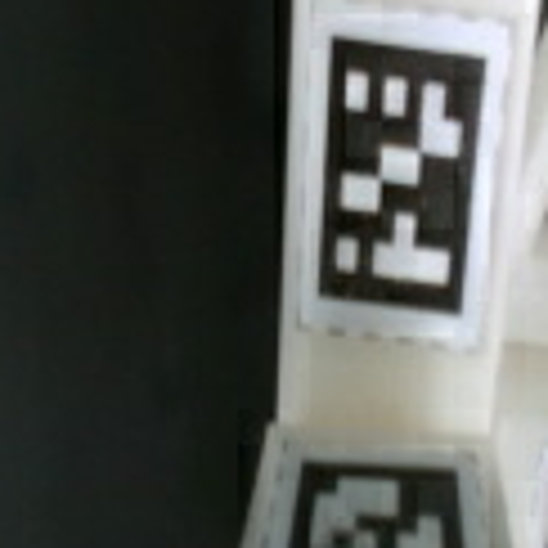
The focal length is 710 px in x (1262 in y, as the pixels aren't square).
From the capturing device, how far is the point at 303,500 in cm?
7.9

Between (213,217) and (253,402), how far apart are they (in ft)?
0.110

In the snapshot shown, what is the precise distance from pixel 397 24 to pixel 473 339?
1.08 inches

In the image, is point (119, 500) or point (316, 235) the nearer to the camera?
point (316, 235)

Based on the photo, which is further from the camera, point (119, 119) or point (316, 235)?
point (119, 119)

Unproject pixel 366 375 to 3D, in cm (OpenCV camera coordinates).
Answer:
(1.3, 0.8, 10.2)

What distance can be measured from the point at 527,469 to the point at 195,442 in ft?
0.404

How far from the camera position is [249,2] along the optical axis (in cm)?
18.6

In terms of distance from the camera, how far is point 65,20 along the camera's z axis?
0.189 meters

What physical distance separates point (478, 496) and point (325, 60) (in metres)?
0.037

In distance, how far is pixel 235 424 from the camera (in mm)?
210

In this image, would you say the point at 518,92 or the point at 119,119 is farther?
the point at 119,119

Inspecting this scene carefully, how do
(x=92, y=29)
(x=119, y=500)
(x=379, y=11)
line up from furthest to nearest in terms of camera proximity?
1. (x=119, y=500)
2. (x=92, y=29)
3. (x=379, y=11)

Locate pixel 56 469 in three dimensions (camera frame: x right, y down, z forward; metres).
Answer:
(-0.064, 0.033, 0.214)

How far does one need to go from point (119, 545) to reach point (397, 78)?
15.3 centimetres

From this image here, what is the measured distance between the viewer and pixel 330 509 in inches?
3.08

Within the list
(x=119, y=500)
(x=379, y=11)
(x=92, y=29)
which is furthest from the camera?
(x=119, y=500)

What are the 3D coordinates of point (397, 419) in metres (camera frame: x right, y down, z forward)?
(0.018, 0.012, 0.103)

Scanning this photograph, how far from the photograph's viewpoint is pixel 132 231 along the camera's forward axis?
0.199 meters

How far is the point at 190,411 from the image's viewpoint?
209mm

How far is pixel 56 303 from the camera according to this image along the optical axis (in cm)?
20.4

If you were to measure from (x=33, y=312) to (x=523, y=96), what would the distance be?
5.99 inches

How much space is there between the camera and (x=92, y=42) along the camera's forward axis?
190mm
